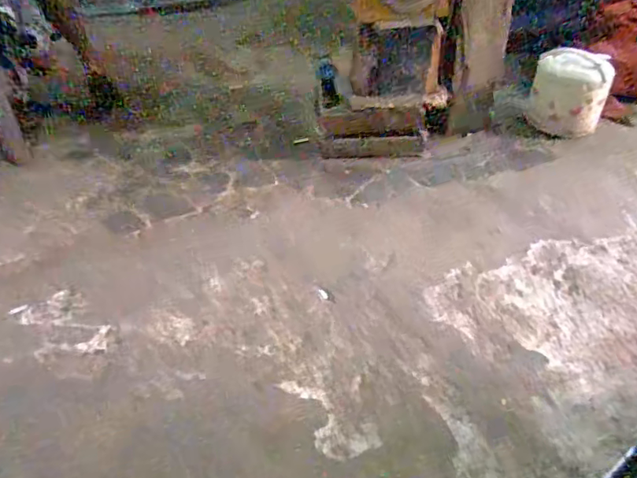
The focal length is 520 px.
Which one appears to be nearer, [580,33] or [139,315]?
[139,315]

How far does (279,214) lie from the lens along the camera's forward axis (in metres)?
1.530

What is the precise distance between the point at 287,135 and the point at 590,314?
120.8cm

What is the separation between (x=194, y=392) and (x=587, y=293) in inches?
37.14

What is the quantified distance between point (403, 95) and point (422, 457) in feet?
3.918

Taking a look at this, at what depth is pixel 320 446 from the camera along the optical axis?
98.0cm

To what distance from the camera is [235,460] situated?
37.70 inches

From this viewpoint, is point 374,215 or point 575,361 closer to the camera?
point 575,361

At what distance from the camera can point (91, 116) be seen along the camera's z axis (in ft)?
6.144

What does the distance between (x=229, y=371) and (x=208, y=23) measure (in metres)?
1.392

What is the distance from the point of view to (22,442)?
0.967m

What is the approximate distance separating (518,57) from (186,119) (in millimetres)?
1250

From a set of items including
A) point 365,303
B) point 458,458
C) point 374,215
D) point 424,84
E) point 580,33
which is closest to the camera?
point 458,458

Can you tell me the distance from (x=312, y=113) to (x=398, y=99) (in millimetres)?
333

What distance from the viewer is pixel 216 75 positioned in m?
1.990

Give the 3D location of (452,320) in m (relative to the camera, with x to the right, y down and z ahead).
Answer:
(0.311, 0.188, 1.211)

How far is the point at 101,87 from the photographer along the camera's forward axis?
1.888 meters

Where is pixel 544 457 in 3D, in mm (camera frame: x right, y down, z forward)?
(408, 394, 940)

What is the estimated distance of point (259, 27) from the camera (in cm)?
192.7

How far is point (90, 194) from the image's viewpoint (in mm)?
1718

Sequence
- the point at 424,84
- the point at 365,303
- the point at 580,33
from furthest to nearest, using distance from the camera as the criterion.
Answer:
the point at 580,33, the point at 424,84, the point at 365,303

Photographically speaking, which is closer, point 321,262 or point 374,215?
point 321,262

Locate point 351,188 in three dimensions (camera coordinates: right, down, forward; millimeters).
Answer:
(107, -162, 1674)
